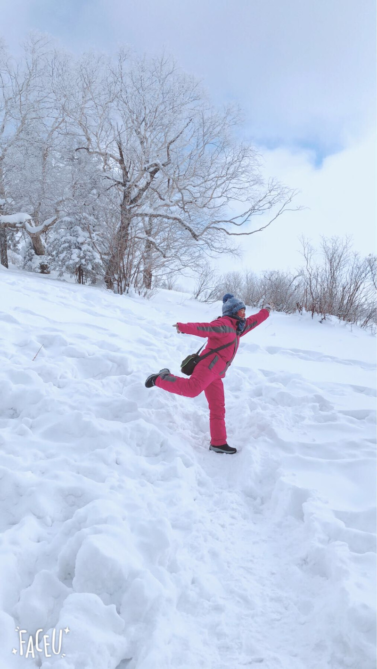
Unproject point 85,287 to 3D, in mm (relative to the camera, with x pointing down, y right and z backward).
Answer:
(-1300, -2854, -9414)

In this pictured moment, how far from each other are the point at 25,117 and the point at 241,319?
584 inches

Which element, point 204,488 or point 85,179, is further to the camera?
point 85,179

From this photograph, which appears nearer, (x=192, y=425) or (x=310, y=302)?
(x=192, y=425)

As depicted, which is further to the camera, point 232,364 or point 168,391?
point 232,364

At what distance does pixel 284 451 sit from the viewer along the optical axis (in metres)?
2.84

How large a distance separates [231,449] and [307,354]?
11.3 ft

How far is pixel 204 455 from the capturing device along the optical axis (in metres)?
2.80

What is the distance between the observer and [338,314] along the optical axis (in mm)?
9242

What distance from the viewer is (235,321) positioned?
10.6 feet

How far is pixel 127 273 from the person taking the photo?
33.8ft

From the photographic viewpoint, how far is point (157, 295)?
1200 cm

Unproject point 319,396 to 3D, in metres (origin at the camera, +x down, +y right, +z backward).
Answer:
(0.70, 1.47, -3.82)

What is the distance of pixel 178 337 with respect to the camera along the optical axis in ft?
19.3

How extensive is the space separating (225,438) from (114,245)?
28.1ft

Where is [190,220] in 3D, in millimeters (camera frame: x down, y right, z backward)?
(-4932, 71, -14758)

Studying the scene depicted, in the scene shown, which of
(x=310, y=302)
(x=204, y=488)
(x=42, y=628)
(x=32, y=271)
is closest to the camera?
(x=42, y=628)

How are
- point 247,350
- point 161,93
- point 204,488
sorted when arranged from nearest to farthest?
point 204,488, point 247,350, point 161,93

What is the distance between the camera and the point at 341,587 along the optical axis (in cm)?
155

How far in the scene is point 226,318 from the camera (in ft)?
10.4

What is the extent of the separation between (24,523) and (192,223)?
1429cm

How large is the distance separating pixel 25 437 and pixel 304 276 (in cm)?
904

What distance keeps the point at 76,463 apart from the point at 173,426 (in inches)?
39.9
